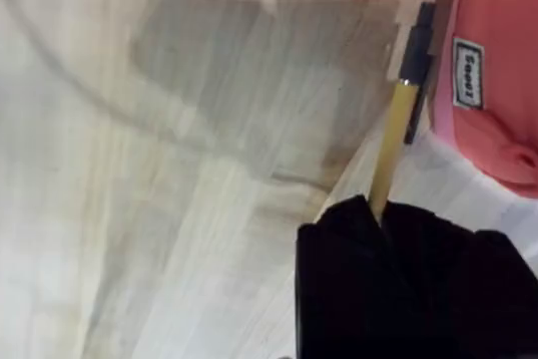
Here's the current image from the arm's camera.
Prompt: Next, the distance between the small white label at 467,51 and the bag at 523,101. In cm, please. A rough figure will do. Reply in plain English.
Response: The estimated distance from the bag at 523,101 to the small white label at 467,51 is 4 centimeters.

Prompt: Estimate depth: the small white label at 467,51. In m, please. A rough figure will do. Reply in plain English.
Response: From where the picture was taken, the small white label at 467,51 is about 0.18 meters away.

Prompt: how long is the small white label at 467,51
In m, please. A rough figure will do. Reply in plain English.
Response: Measured along its longest side, the small white label at 467,51 is about 0.03 meters.

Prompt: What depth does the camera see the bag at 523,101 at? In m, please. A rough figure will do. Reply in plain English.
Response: The bag at 523,101 lies at roughly 0.16 meters from the camera.

